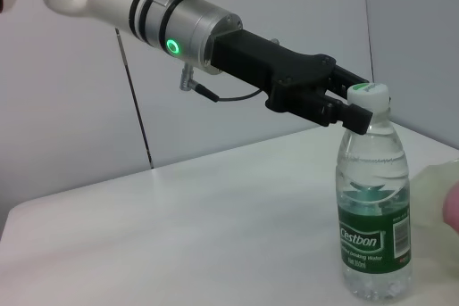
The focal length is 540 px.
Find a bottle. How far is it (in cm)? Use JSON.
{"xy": [371, 183], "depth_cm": 42.0}
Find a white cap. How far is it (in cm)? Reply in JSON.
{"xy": [368, 95], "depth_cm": 40.5}
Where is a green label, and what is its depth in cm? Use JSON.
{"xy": [376, 241], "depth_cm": 43.2}
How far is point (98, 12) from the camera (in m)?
0.470
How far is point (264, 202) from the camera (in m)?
0.684
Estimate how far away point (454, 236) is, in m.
0.439
